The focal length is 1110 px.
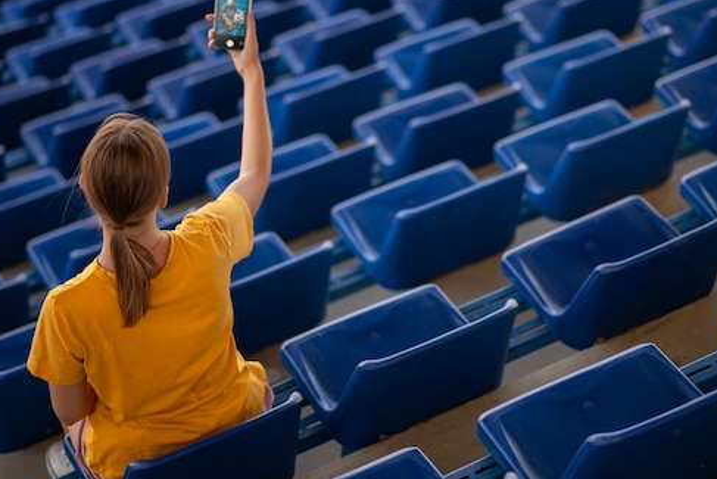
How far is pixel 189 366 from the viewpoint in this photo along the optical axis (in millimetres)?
2225

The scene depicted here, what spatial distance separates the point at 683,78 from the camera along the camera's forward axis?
393 cm

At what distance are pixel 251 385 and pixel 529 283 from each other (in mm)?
946

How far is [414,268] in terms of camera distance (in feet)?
11.0

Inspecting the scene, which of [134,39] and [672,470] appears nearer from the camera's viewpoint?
[672,470]

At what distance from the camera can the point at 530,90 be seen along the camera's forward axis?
4296mm

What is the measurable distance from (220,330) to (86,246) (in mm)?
1515

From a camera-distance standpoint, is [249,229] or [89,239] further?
[89,239]

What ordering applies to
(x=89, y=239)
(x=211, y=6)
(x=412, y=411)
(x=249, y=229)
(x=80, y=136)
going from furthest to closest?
1. (x=211, y=6)
2. (x=80, y=136)
3. (x=89, y=239)
4. (x=412, y=411)
5. (x=249, y=229)

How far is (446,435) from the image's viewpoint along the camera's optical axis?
9.55ft

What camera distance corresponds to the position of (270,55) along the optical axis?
15.7 ft

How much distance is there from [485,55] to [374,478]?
8.50ft

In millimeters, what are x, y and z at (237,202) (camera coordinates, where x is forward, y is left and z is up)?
(2255, 243, 74)

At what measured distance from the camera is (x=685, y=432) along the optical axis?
7.34ft

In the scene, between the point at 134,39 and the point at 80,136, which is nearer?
the point at 80,136

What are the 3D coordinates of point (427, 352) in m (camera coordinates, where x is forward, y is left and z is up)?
(2.58, -0.16, -0.26)

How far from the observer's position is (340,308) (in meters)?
3.69

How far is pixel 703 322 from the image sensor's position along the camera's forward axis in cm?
314

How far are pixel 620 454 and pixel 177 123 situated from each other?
8.55 ft

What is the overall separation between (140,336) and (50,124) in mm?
2799

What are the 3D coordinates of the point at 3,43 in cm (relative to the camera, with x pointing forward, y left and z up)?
(611, 193, 107)

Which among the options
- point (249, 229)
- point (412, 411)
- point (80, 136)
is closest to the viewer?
point (249, 229)

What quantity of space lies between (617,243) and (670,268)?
0.26m
